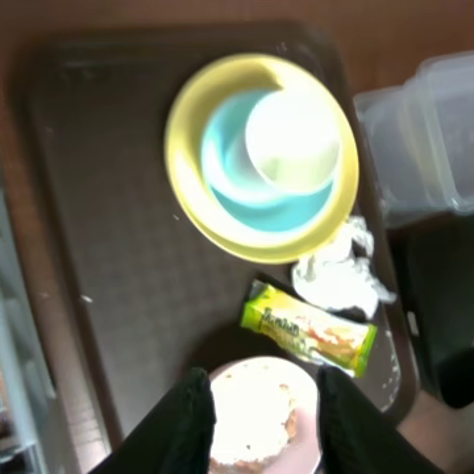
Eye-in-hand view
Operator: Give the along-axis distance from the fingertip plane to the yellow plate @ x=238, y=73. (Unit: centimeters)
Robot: 33.0 centimeters
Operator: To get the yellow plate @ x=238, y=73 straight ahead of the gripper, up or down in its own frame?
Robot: up
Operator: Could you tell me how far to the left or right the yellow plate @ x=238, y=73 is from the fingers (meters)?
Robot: 0.018 meters left
